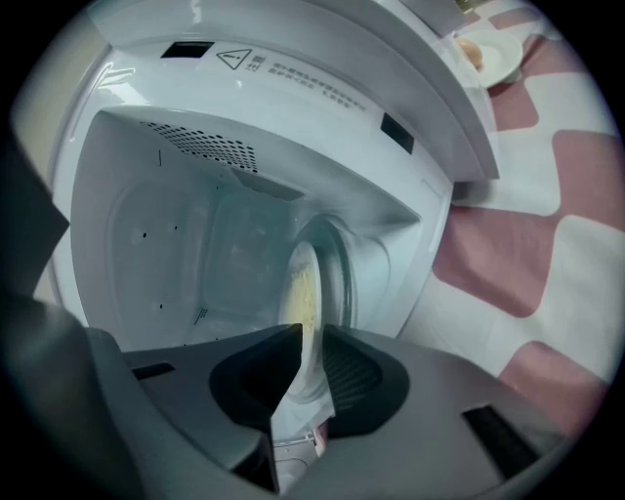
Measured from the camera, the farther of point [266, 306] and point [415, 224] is point [266, 306].
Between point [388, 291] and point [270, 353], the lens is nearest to point [270, 353].
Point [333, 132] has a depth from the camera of 46 millimetres.
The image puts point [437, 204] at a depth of 75 millimetres.
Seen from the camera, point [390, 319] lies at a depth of 107 millimetres.
